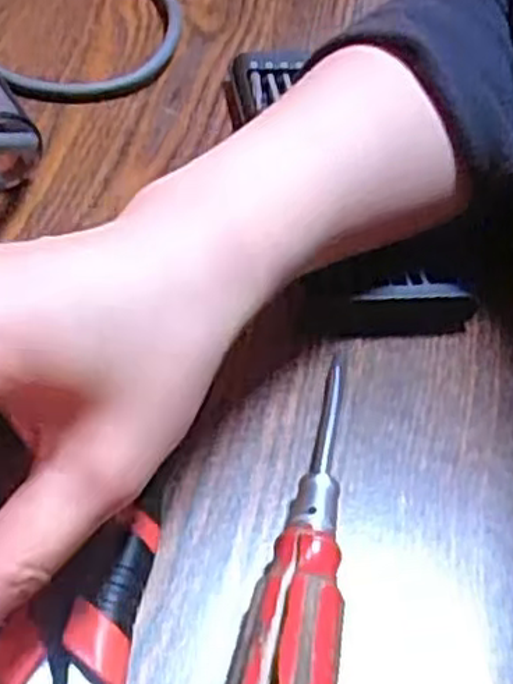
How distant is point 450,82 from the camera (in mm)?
293

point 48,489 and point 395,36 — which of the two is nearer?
point 48,489

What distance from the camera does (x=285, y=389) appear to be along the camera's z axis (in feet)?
0.99

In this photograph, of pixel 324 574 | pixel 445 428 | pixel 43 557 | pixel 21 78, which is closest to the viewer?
pixel 43 557

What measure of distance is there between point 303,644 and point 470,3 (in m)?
0.22

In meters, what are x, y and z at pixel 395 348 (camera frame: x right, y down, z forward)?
(0.048, 0.002, 0.315)

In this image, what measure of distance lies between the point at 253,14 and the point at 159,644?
326 millimetres

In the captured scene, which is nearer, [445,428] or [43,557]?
[43,557]

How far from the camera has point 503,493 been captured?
0.928 feet

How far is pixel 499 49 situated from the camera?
29.7 cm

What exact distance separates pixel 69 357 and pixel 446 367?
16.8cm

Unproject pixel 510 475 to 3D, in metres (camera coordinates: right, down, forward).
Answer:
(0.079, 0.042, 0.287)

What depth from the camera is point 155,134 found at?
0.38 m

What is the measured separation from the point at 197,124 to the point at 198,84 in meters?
0.03

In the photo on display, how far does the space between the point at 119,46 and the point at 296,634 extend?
29.4cm

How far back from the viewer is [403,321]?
317 millimetres

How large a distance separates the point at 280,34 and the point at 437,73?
168mm

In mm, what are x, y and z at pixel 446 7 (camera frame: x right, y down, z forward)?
(66, -117, 313)

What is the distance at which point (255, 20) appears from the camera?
0.45 m

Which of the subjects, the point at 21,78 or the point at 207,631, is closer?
the point at 207,631

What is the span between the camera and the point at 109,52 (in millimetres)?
409

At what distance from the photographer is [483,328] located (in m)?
0.32

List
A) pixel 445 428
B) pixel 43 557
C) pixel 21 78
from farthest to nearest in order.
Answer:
pixel 21 78, pixel 445 428, pixel 43 557
